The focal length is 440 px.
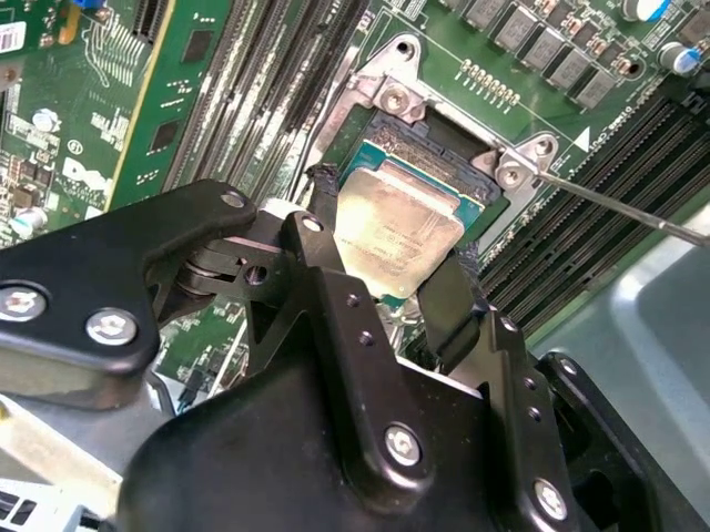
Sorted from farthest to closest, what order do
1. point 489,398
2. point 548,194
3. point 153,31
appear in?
point 548,194 > point 153,31 > point 489,398

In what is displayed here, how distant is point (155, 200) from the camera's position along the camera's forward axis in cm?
9.0

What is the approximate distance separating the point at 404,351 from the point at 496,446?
0.125 meters

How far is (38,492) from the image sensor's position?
8.44 inches

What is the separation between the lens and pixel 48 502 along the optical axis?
21.4cm

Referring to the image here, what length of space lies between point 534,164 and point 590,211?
3.0cm

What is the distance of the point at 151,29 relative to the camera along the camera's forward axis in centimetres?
12.4

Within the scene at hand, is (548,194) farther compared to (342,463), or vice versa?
(548,194)

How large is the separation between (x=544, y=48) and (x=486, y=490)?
11.7cm

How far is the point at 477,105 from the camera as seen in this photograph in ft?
0.456

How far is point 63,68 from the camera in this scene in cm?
14.1

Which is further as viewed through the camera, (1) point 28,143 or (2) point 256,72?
(1) point 28,143

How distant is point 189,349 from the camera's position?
212 millimetres

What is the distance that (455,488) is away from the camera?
0.068m

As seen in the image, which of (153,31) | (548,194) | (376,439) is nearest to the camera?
(376,439)

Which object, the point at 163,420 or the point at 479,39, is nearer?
the point at 163,420

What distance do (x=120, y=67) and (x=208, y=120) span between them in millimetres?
32

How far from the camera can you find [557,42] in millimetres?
123

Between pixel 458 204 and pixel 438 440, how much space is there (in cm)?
8.9

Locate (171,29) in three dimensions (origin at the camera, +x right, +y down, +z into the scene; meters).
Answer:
(-0.043, -0.056, 0.104)

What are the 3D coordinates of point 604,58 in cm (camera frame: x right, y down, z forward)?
(7.4, -6.1, 12.8)

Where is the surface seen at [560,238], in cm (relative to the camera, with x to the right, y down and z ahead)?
(7.7, -0.9, 16.3)

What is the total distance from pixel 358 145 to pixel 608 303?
0.384 feet
